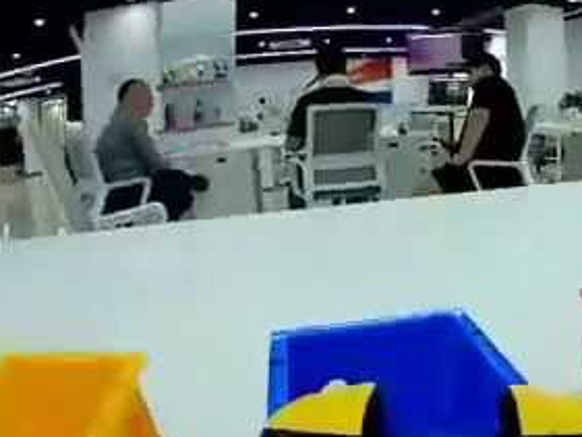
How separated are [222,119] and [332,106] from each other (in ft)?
5.208

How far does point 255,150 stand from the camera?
9.927 feet

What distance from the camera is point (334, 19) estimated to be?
5.335 meters

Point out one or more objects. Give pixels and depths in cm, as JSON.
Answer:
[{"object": "white table", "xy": [355, 257], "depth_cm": 57.6}, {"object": "blue bin", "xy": [417, 382], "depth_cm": 22.3}]

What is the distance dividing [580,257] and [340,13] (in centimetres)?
554.1

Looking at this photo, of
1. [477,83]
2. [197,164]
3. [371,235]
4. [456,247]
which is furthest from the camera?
[197,164]

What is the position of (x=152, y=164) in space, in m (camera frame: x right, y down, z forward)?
(-0.909, -0.321, 2.704)

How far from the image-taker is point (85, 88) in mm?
4691

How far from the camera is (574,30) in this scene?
15.986 ft

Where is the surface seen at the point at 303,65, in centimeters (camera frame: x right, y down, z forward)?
(9.1, -190.1, 527.7)

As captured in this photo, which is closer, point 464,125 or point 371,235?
point 371,235

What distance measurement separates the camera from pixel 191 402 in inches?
12.02

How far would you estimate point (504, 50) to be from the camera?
16.831 feet

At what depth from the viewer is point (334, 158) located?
2505 mm

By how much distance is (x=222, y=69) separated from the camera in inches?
145.06

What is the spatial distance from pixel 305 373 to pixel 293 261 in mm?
357

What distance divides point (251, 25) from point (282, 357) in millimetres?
5581
